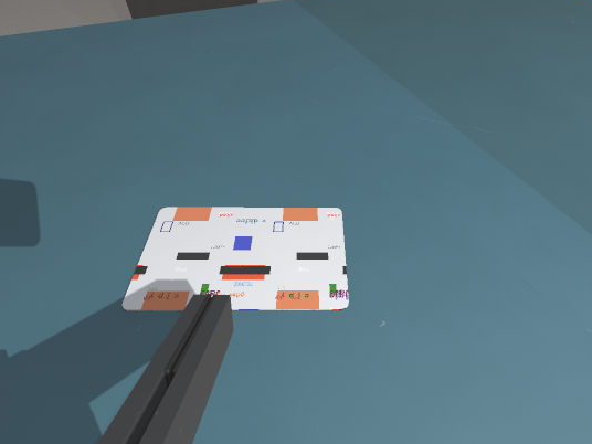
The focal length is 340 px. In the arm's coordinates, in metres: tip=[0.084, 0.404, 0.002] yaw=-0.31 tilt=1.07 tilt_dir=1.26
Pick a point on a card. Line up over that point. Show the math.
Card: pixel (243, 260)
Spot straight below the gripper: (224, 334)
Gap right in the picture ~ 0.002 m
Gap up in the picture ~ 0.033 m
Picture right, in the arm's axes = (cos(yaw), sin(yaw)) = (cos(-0.31), sin(-0.31)) = (0.952, -0.305)
Picture up, in the arm's axes = (-sin(yaw), cos(yaw)) = (0.305, 0.952)
Move = gap right * picture right + gap up * picture up = 0.002 * (0.952, -0.305) + 0.033 * (0.305, 0.952) = (0.012, 0.031) m
New position = tip + move = (0.084, 0.404) + (0.012, 0.031) = (0.096, 0.435) m
Distance to move = sqrt(0.012**2 + 0.031**2) = 0.033 m
Lined up already (within 0.02 m)? 0.033 >= 0.02, so no
